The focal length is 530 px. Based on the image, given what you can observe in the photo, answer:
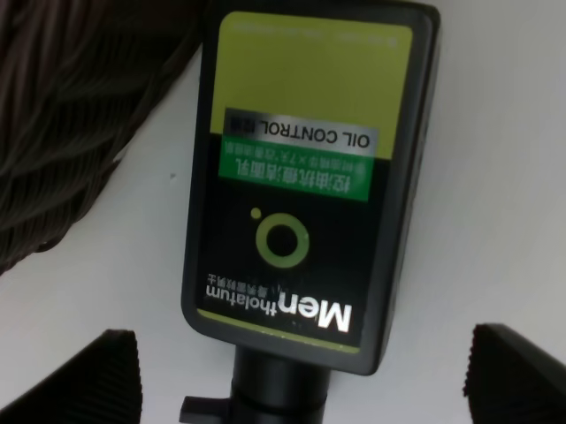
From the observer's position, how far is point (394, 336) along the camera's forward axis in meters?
0.182

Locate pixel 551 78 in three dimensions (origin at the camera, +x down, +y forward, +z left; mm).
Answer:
(-39, 154, -75)

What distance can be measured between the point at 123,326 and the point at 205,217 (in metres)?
0.087

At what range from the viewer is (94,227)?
0.213 meters

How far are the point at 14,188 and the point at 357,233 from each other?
8.7 centimetres

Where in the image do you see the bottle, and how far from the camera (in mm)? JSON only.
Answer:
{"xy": [309, 177], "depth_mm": 143}

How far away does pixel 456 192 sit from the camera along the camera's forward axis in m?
0.167

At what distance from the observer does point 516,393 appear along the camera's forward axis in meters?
0.101

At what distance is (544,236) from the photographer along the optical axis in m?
0.161

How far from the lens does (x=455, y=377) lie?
0.177 m

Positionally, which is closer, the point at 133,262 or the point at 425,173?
the point at 425,173

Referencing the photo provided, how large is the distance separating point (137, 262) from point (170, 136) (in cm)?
5.2

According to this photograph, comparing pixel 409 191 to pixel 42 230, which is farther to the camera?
pixel 42 230

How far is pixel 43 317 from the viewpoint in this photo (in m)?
0.229

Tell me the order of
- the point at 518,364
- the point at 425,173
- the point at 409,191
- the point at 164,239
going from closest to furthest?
the point at 518,364, the point at 409,191, the point at 425,173, the point at 164,239

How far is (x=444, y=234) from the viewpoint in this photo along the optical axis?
0.559 feet

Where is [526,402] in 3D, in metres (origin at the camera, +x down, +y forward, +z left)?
(0.034, 0.097, -0.043)
